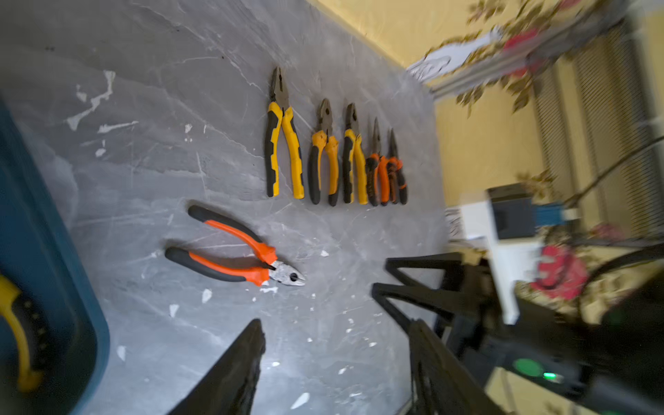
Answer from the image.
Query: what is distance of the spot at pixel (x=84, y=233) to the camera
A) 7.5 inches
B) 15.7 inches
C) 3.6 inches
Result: A
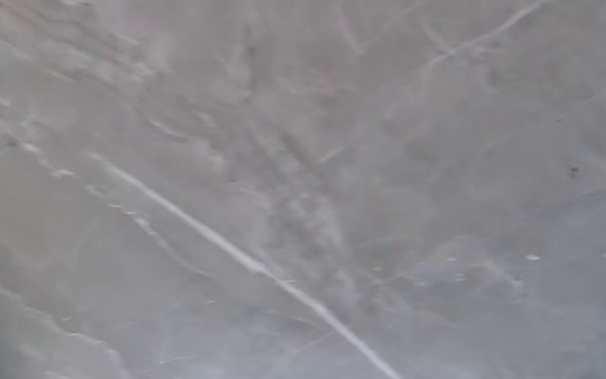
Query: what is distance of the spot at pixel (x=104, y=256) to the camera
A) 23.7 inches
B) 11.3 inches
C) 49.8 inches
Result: B
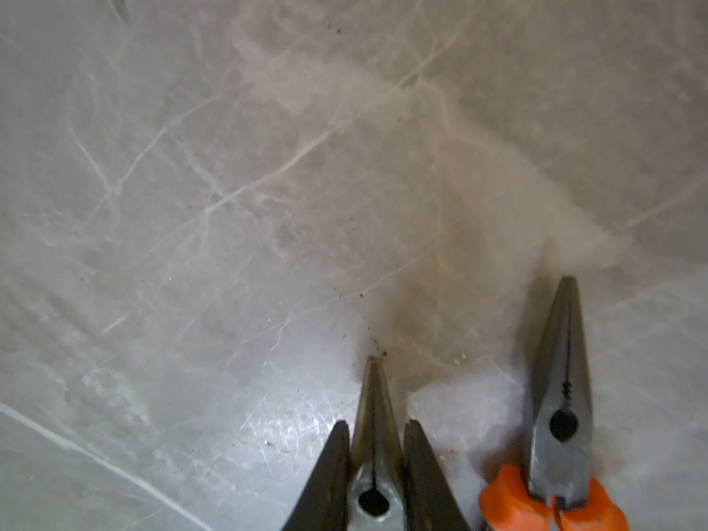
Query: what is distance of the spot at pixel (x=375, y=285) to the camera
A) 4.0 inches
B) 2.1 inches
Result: A
